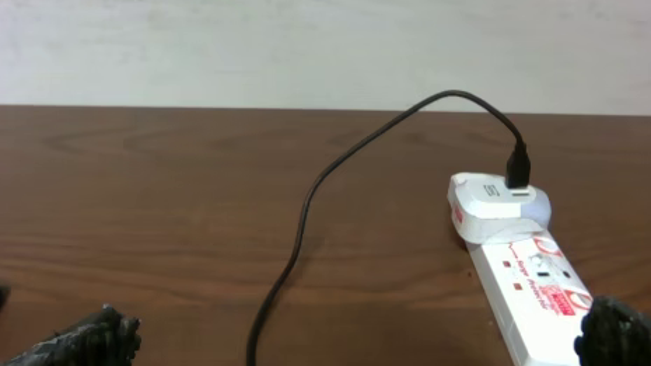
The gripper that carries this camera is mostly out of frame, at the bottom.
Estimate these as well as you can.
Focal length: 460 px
In 3D, how far are the fingertips from the white adapter @ x=538, y=295 (centimetres)? Digits only.
24.5
